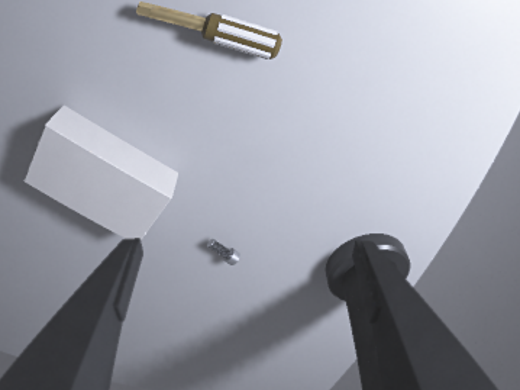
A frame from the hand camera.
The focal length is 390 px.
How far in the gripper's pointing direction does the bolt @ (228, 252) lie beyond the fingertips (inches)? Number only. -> 7.3
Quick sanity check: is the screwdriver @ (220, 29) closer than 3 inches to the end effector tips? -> No.
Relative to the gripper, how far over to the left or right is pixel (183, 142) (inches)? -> left: 2.2
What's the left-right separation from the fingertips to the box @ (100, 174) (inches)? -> left: 4.6
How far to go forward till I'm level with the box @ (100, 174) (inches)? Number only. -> 6.2
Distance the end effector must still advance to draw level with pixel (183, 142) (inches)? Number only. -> 7.7
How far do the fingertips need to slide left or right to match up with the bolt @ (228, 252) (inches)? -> left: 0.8
